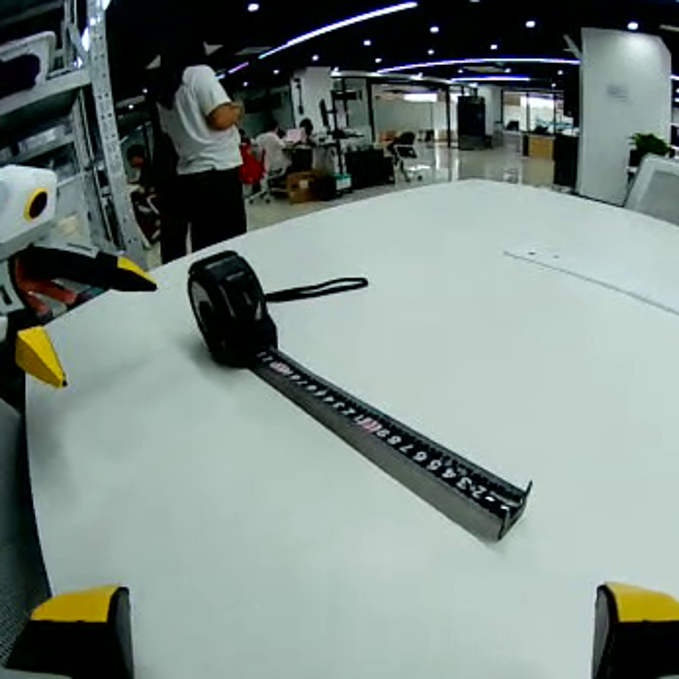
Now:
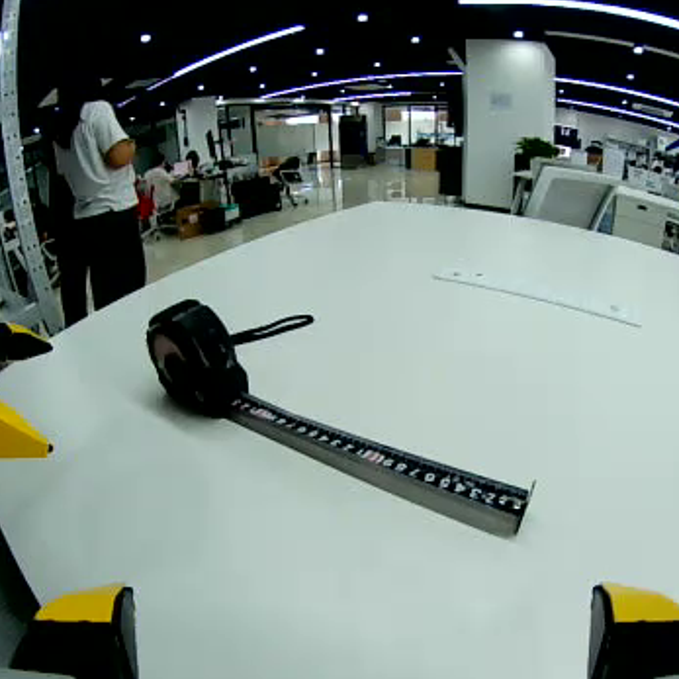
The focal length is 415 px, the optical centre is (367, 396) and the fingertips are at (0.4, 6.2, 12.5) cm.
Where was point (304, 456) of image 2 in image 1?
[309, 416]
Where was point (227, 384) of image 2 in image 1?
[254, 336]
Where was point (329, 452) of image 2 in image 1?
[332, 415]
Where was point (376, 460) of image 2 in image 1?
[372, 429]
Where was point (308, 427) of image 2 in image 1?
[318, 386]
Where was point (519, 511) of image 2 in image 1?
[507, 513]
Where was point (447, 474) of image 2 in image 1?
[440, 456]
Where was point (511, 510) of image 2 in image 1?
[497, 511]
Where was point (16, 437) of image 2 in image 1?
[41, 367]
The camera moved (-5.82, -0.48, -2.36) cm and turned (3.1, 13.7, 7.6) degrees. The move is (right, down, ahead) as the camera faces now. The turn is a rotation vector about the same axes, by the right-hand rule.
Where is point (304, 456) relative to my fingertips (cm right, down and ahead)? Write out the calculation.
In image 1: (309, 416)
Lens distortion: small
With the camera's turn undone = (309, 416) rotated by (-3.1, -13.7, -7.6) degrees = (207, 456)
Shift in x = 207 − 304 = -97 px
Pixels from centre = 207 − 367 = -160 px
Depth = (focal length × move right − pixels from centre × move ahead) ÷ shift = (415 × (-5.82) − (-160) × (-2.36)) ÷ (-97) = (-2415.3 − 377.6) ÷ (-97) = -2792.9 ÷ (-97) = 28.8 cm
Right of the camera ≈ -4.5 cm
Down from the camera ≈ 4.3 cm
Offset = (right, down, depth) − fingertips = (-4.5, 4.3, 28.8) − (0.4, 6.2, 12.5) = (-4.9, -1.9, 16.3) cm
Between the fingers? no
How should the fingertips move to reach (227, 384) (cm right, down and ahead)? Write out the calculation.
In image 1: (254, 336)
Lens distortion: small
With the camera's turn undone = (254, 336) rotated by (-3.1, -13.7, -7.6) degrees = (132, 378)
Shift in x = 132 − 227 = -95 px
Pixels from centre = 132 − 367 = -235 px
Depth = (focal length × move right − pixels from centre × move ahead) ÷ shift = (415 × (-5.82) − (-235) × (-2.36)) ÷ (-95) = (-2415.3 − 554.6) ÷ (-95) = -2969.9 ÷ (-95) = 31.3 cm
Right of the camera ≈ -11.0 cm
Down from the camera ≈ -1.0 cm
Offset = (right, down, depth) − fingertips = (-11.0, -1.0, 31.3) − (0.4, 6.2, 12.5) = (-11.4, -7.2, 18.8) cm
Between the fingers? no
